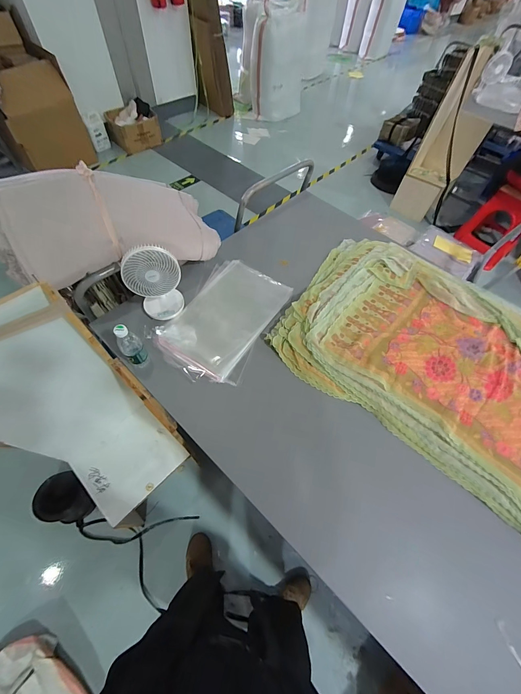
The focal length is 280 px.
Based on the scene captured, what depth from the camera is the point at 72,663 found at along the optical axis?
3.313 ft

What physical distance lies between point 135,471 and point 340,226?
1.373 meters

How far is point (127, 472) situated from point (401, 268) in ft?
4.299

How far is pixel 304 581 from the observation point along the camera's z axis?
115.8 cm

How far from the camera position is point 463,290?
3.402 feet

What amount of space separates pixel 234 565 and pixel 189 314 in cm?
108.2

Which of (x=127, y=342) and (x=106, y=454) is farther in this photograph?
(x=106, y=454)

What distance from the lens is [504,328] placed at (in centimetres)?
96.6

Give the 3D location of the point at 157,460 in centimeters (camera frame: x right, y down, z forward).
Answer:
(-39.7, 43.8, 108.6)

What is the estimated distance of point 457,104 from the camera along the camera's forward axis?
1.966 meters

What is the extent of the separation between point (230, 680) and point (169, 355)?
70.2 centimetres

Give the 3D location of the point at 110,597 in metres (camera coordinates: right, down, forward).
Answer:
(-0.586, 0.981, 1.113)

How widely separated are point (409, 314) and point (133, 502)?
1.196m

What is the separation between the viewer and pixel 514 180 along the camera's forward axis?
6.347 feet

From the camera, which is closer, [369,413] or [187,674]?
[187,674]

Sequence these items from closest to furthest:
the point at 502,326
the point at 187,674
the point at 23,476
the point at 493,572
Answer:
the point at 187,674, the point at 493,572, the point at 502,326, the point at 23,476

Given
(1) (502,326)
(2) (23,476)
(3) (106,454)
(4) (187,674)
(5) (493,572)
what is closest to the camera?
(4) (187,674)

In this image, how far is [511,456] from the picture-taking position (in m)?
0.769

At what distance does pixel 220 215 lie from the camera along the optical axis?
1958 millimetres

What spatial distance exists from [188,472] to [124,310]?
82.5 centimetres

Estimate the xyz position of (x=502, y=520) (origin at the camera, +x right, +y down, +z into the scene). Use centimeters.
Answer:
(62.5, 44.6, 72.2)

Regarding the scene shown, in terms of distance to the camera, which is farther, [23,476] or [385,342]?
[23,476]

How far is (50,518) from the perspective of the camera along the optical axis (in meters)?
1.140
